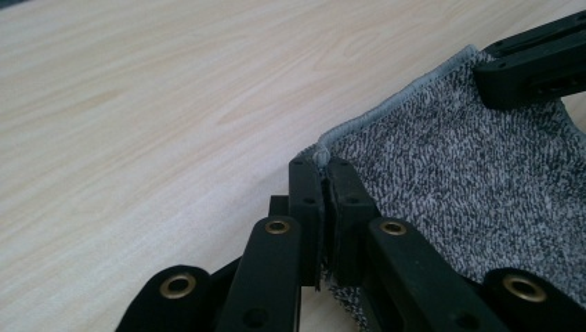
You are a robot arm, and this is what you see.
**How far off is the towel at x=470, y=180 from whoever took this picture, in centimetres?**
14 centimetres, roughly.

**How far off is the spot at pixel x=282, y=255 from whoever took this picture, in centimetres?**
6 centimetres, roughly.

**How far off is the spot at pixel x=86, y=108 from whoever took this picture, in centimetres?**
17 centimetres, roughly.

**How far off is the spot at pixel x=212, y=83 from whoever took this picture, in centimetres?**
19 centimetres, roughly.

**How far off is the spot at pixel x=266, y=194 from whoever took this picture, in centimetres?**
16 centimetres, roughly.

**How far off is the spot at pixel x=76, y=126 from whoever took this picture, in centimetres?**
17 centimetres, roughly.

